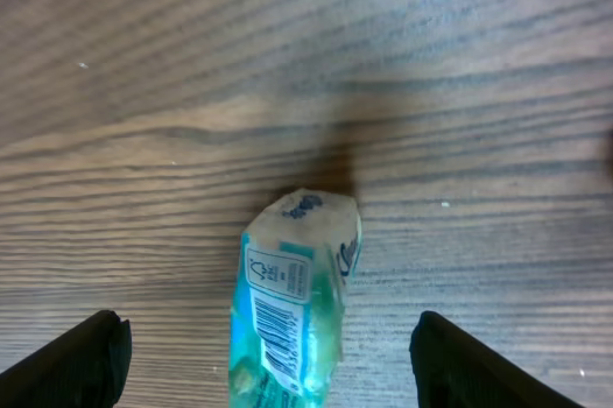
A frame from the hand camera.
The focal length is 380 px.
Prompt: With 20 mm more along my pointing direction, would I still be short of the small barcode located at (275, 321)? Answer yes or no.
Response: No

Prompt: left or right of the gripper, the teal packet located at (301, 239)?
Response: right

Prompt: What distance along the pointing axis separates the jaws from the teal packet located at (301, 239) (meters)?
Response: 0.018

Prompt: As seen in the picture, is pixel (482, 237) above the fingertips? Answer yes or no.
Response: Yes

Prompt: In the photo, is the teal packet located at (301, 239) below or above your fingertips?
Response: Above

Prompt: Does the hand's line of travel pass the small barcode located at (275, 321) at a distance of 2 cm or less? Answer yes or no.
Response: Yes

